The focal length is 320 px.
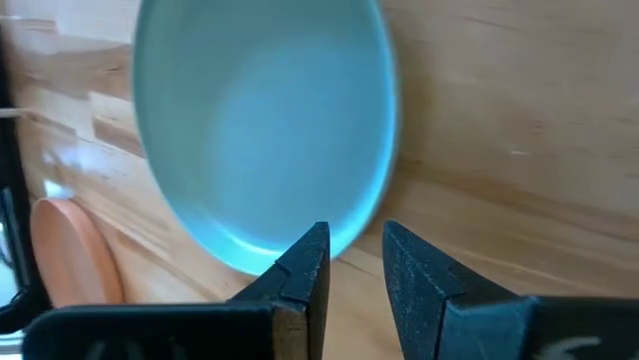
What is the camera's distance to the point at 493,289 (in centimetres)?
6.3

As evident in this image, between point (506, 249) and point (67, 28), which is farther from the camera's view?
point (67, 28)

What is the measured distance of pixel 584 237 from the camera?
116 millimetres

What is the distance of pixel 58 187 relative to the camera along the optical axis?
38.7 cm

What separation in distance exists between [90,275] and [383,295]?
1.292 ft

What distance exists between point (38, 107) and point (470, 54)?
1.503 feet

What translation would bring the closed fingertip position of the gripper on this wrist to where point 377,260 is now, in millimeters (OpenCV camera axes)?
(16, 22, 57)

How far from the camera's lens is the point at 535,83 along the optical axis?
4.50 inches

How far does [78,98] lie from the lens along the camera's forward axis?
309mm

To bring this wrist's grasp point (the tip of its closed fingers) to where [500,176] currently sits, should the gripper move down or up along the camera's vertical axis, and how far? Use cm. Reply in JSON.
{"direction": "up", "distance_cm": 2.0}

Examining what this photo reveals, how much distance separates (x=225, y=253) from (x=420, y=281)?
0.162m

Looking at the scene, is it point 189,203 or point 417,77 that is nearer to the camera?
point 417,77

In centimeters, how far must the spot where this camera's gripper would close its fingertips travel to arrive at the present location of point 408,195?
5.0

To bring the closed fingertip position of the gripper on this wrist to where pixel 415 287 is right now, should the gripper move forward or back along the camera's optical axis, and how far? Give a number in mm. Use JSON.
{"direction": "back", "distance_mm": 35}

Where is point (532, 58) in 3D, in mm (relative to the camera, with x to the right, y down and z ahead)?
(73, -43, 113)

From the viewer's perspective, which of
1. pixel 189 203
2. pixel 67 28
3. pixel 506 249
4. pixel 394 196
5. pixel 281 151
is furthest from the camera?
pixel 67 28

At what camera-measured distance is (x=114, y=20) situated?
0.247 m

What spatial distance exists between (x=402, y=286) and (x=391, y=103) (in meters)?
0.075

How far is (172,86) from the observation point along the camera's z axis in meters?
0.213

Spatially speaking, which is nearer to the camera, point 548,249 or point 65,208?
point 548,249

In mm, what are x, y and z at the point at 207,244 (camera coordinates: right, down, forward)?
(-78, 41, 211)

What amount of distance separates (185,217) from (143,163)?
8.6 cm

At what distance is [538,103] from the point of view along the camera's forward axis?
0.115 meters

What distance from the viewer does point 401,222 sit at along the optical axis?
15.4 centimetres

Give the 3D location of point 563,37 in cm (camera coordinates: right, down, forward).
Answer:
(8.0, -4.8, 10.7)

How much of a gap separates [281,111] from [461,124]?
0.094 m

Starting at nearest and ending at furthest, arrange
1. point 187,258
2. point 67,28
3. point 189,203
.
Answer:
point 189,203, point 187,258, point 67,28
